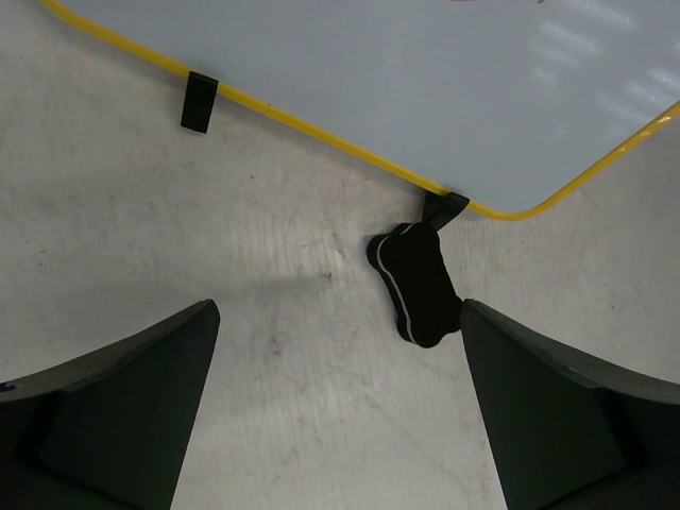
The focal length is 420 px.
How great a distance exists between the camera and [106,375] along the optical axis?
82 millimetres

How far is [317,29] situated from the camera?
0.17m

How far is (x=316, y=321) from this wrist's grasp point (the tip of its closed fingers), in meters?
0.09

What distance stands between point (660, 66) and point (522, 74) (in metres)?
0.05

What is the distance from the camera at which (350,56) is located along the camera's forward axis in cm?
17.9

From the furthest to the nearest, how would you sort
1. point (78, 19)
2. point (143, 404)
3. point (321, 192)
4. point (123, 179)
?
point (321, 192), point (123, 179), point (78, 19), point (143, 404)

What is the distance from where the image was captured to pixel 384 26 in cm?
16.8

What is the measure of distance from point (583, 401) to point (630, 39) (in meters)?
0.16

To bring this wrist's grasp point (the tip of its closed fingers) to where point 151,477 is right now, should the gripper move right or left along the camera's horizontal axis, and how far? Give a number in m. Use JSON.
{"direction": "left", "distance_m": 0.044}

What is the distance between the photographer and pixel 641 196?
1.080 feet

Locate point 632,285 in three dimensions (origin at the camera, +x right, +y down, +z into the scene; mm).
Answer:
(231, 19, 329)

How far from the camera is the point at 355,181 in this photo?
0.25m

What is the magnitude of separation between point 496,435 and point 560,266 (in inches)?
8.80

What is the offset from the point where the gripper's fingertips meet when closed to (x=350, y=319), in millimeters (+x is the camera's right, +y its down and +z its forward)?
(6, 17, 99)

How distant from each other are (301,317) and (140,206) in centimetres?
10.2

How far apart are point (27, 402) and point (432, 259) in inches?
8.17

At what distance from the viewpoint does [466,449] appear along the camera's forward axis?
0.917 ft

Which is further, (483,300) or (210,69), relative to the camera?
(483,300)

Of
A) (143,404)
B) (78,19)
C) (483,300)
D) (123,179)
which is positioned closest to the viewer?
(143,404)

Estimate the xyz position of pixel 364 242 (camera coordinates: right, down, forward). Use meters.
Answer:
(0.013, -0.011, 0.250)

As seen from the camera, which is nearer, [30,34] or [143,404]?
[143,404]

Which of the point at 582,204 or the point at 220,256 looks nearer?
the point at 220,256

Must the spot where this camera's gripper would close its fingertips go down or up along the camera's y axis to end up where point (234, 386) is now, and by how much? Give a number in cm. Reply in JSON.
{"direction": "down", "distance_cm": 5.1}

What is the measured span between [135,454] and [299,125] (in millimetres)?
164

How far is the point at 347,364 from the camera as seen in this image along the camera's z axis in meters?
0.25

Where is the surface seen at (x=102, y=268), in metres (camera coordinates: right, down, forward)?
(-0.118, 0.003, 0.203)

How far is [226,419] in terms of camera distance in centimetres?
22.5
